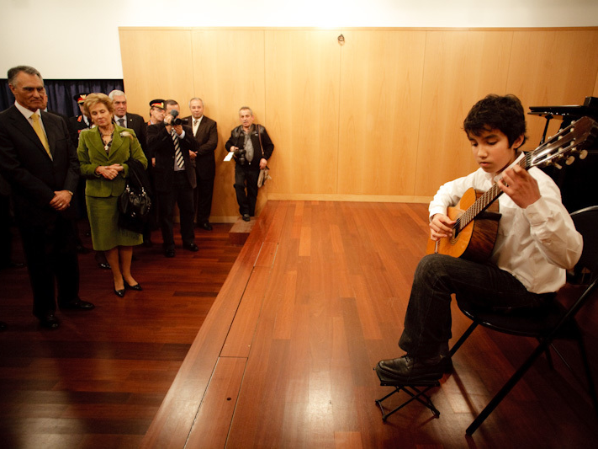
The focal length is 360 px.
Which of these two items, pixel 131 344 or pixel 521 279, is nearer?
pixel 521 279

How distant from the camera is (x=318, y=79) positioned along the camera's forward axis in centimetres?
502

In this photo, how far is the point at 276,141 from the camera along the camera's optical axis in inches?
209

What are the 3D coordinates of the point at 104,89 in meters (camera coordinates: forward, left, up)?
(5.43, 2.90, 2.02)

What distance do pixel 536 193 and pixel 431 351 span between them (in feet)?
2.38

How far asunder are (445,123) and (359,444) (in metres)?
4.67

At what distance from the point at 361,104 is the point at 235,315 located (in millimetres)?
3836

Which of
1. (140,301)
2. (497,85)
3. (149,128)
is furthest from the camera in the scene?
(497,85)

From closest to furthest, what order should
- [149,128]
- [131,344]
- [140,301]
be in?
[131,344], [140,301], [149,128]

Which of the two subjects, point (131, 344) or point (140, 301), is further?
point (140, 301)

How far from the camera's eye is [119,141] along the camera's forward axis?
286 cm

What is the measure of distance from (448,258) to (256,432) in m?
1.02

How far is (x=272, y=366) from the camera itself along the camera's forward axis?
1.77 meters

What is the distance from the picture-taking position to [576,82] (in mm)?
4673

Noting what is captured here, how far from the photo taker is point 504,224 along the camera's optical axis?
4.56ft

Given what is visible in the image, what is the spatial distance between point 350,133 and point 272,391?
4.20 meters

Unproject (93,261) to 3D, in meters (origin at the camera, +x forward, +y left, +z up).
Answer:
(4.13, 2.33, -0.42)

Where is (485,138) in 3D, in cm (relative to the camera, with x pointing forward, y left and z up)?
(138, -74, 34)

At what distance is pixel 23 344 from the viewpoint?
258 centimetres

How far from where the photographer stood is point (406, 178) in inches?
204

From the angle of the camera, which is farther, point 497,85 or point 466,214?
point 497,85

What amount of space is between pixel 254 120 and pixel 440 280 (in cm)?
442

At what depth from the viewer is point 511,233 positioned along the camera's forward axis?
4.48 ft
